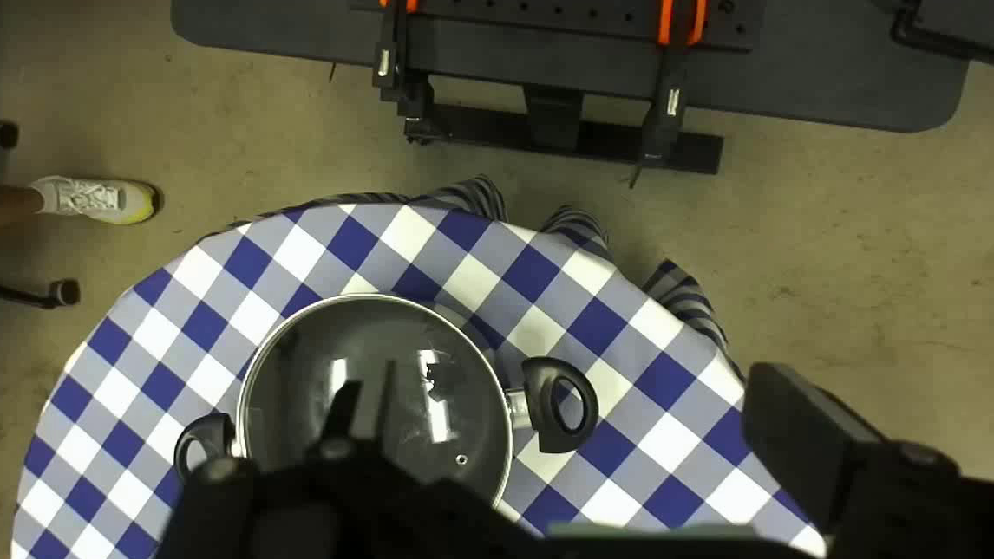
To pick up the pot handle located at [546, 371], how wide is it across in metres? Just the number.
0.056
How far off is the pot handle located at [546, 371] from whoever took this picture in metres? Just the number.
0.518
